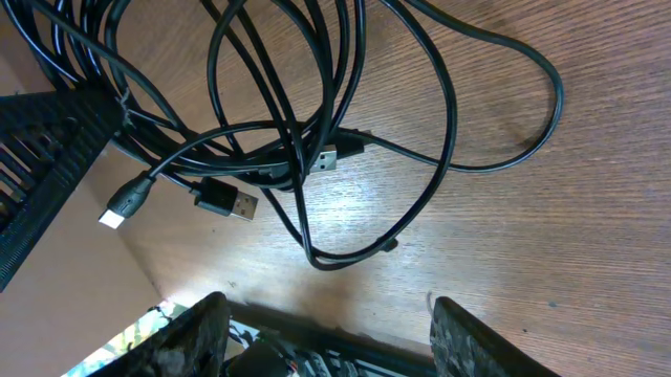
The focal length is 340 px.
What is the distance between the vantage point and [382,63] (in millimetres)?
197

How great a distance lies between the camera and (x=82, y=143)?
4.87 inches

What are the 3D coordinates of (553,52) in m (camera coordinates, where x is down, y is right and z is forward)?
(-0.059, 0.096, 0.146)

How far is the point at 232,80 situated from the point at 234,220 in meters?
0.179

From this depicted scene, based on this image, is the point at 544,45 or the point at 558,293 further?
the point at 558,293

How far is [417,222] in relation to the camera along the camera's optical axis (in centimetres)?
23.7

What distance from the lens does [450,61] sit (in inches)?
6.82

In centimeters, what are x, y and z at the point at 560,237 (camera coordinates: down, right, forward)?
(2.7, 12.3, 18.2)

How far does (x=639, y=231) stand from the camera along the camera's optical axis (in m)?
0.158

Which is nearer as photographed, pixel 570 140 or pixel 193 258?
pixel 570 140

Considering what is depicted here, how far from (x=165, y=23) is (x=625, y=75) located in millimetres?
335

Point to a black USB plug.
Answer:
[225, 199]

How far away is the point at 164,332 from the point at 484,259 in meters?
0.199

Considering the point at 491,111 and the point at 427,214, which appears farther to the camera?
the point at 427,214

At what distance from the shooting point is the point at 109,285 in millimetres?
776

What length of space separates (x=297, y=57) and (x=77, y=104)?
142mm

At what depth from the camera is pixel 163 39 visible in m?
0.319

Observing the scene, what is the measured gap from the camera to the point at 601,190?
0.523ft
